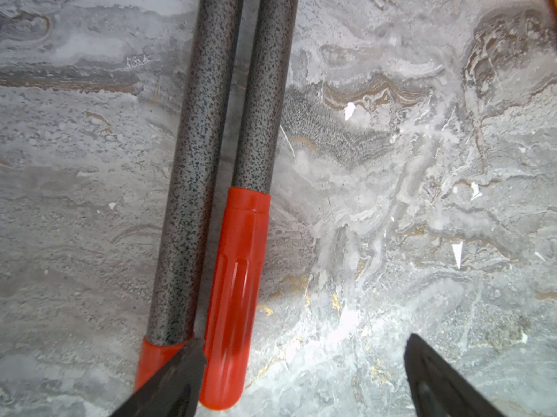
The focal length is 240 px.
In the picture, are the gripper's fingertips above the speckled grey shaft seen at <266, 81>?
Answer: No.
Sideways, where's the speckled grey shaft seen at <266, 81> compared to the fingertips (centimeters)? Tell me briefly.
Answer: Roughly 2.1 centimetres to the left for the speckled grey shaft seen at <266, 81>.
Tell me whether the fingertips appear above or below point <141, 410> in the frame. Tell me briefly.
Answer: The fingertips appear above point <141, 410> in the frame.
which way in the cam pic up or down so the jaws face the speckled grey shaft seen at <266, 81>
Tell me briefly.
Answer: Up, toward the speckled grey shaft seen at <266, 81>.
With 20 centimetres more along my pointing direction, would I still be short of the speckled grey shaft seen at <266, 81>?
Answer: no
